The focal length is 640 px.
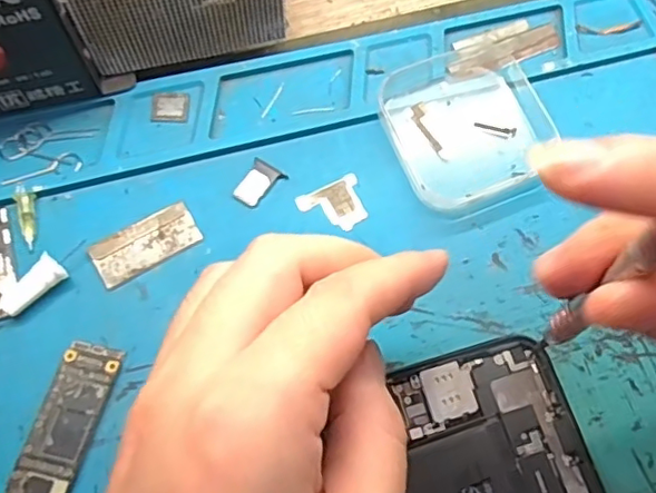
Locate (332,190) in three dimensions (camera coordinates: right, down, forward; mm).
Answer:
(2, -23, 255)

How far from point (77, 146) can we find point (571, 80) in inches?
8.39

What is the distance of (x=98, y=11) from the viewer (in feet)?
0.771

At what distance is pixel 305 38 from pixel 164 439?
20.2cm

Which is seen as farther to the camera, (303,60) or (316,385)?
(303,60)

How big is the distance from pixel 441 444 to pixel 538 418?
3.6 cm

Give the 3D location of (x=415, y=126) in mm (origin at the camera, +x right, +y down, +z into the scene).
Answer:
(37, -50, 261)

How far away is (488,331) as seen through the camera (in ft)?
0.773

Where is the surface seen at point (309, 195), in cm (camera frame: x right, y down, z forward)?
(-0.7, -2.1, 25.4)

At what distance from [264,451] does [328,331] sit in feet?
0.104

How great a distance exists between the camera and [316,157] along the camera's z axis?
26.1cm

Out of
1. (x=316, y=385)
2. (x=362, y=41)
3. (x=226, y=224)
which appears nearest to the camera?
(x=316, y=385)

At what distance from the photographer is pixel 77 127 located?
26.6cm

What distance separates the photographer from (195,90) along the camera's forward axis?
0.268m

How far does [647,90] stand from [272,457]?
23.5 cm

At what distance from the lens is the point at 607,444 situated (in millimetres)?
220

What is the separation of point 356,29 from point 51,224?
0.155 meters

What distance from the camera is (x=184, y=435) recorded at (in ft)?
0.452

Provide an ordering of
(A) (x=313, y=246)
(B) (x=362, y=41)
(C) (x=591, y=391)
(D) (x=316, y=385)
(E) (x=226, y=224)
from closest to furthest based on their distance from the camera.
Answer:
(D) (x=316, y=385), (A) (x=313, y=246), (C) (x=591, y=391), (E) (x=226, y=224), (B) (x=362, y=41)

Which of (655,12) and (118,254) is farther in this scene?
(655,12)

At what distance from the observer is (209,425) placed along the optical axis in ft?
0.447

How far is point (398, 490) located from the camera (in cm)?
16.1

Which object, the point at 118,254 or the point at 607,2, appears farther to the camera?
the point at 607,2
